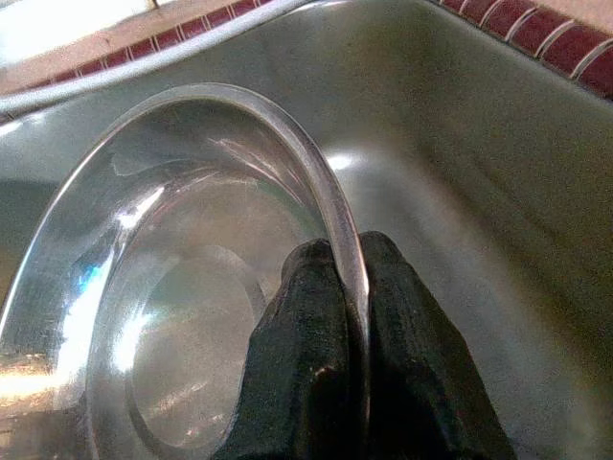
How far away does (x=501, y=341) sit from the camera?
0.22 meters

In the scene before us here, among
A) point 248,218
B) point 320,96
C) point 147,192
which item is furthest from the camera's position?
point 320,96

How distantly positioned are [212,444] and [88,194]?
4.48 inches

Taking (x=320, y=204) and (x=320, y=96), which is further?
(x=320, y=96)

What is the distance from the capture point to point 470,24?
0.621 feet

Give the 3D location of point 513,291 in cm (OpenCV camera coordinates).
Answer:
(12.4, 3.7, 22.5)

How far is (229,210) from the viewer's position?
144 millimetres

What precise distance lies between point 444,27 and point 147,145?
6.62 inches

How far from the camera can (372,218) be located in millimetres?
310

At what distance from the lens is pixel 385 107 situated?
28.6 cm

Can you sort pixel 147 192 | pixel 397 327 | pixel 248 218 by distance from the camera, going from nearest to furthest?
pixel 397 327, pixel 248 218, pixel 147 192

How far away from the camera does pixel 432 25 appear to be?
0.21 metres

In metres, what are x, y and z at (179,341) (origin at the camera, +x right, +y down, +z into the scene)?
(-0.047, 0.043, 0.146)

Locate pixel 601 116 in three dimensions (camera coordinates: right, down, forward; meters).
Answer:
(0.108, -0.041, 0.138)

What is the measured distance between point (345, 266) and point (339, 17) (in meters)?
0.23

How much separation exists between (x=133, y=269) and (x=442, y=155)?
0.664 feet

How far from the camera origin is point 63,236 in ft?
0.56

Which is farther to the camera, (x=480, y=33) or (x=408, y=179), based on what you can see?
(x=408, y=179)

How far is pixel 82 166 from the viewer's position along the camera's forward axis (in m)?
0.16

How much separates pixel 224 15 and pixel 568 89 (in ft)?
0.70

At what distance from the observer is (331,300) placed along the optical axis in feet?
0.22

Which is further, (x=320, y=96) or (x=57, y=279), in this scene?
(x=320, y=96)

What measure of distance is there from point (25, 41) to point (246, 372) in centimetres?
36.6
